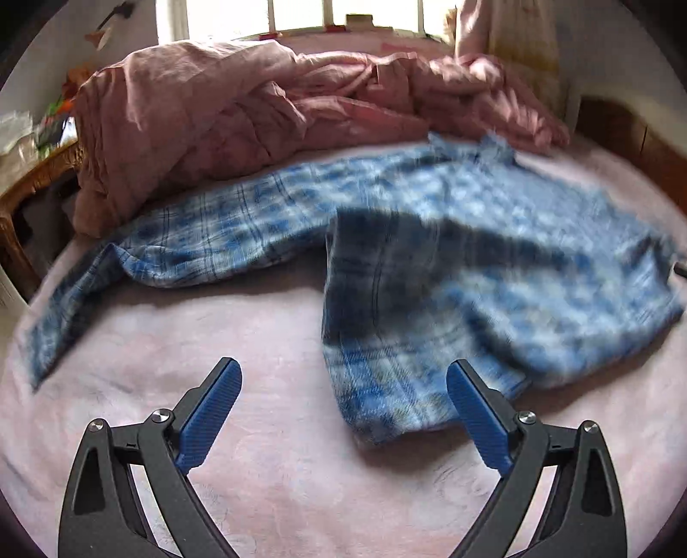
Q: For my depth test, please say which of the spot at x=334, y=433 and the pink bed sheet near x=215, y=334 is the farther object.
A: the pink bed sheet near x=215, y=334
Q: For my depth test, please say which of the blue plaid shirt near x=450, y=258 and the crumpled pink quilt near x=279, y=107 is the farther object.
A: the crumpled pink quilt
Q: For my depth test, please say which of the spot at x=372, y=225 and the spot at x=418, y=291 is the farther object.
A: the spot at x=418, y=291
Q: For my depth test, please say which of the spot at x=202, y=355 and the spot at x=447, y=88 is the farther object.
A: the spot at x=447, y=88
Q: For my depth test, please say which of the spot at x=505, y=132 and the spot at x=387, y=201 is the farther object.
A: the spot at x=505, y=132
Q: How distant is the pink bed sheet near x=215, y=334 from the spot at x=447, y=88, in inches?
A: ~28.9 in
